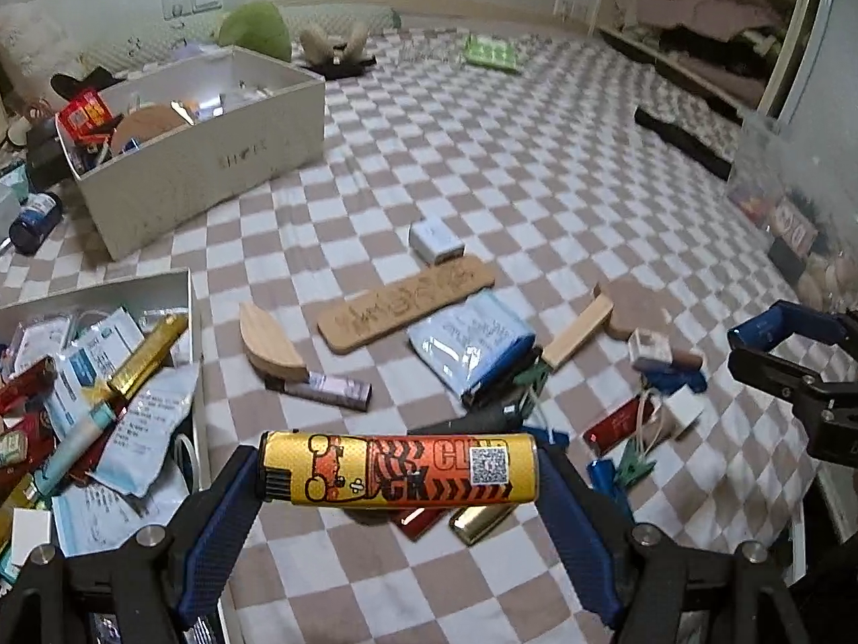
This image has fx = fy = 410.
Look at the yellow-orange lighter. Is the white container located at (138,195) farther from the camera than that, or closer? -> farther
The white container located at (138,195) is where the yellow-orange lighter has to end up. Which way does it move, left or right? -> left
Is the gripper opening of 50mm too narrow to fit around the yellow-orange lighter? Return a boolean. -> False
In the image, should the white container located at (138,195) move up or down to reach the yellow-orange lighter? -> down
